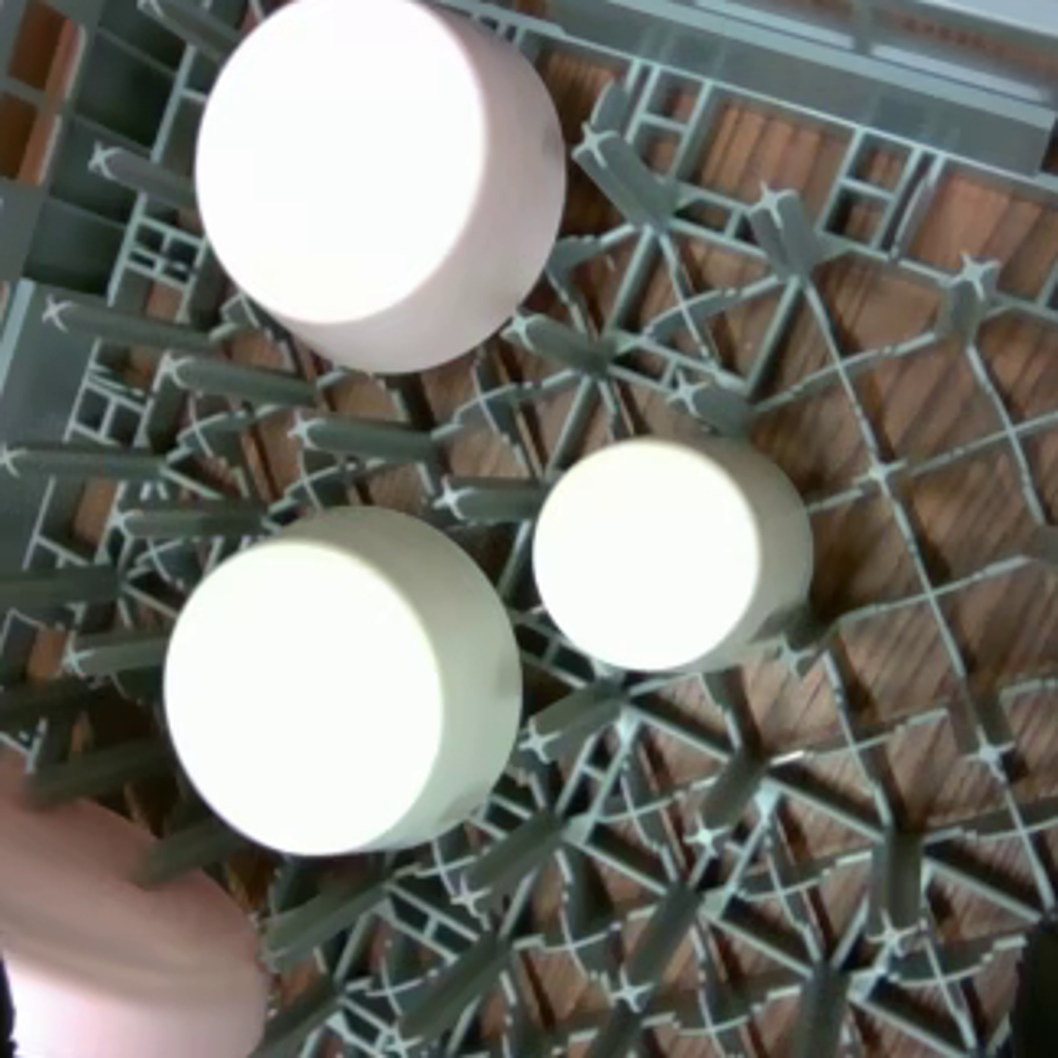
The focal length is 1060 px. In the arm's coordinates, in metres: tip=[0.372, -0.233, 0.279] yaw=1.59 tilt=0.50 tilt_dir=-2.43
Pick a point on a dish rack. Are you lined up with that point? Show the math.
Dish rack: pixel (1007, 582)
Spot straight below the gripper: (776, 650)
Offset right in the image: about 0.068 m
Offset up in the image: about 0.022 m
Image right, in the arm's axes = (cos(yaw), sin(yaw)) = (cos(1.59), sin(1.59)) = (-0.019, 1.000)
Image up, in the arm's axes = (-sin(yaw), cos(yaw)) = (-1.000, -0.019)
Move = offset right * image right + offset up * image up = 0.068 * (-0.019, 1.000) + 0.022 * (-1.000, -0.019) = (-0.023, 0.068) m
New position = tip + move = (0.372, -0.233) + (-0.023, 0.068) = (0.349, -0.165) m
Length of the move = sqrt((-0.023)^2 + 0.068^2) = 0.072 m
Lined up (within 0.02 m)? 0.072 >= 0.02, so no
